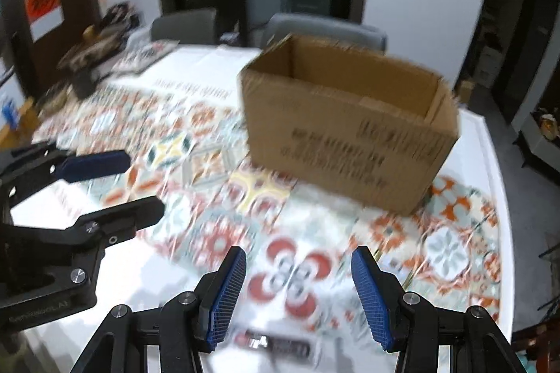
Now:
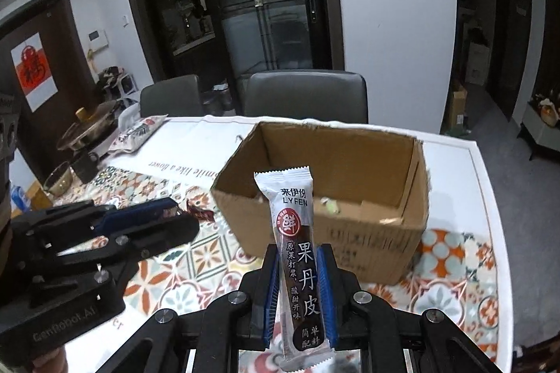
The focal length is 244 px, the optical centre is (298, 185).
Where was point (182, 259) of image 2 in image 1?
[177, 167]
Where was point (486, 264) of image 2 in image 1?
[489, 220]
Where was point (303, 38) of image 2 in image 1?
[321, 2]
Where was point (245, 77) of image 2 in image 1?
[257, 29]
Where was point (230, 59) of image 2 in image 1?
[245, 9]
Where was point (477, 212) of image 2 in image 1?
[482, 174]
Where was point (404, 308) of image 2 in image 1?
[415, 242]
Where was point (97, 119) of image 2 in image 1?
[104, 38]
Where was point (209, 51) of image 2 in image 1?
[223, 1]
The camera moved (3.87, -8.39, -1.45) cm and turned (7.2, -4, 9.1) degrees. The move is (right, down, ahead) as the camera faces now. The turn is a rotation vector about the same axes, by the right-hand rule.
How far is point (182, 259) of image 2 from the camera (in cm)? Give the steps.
Match in image 1: (177, 167)
Lens distortion: too large to triangulate
Estimated depth ≈ 37.5 cm
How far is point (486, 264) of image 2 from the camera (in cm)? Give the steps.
Match in image 1: (489, 220)
Lens distortion: too large to triangulate
Estimated depth ≈ 28.8 cm
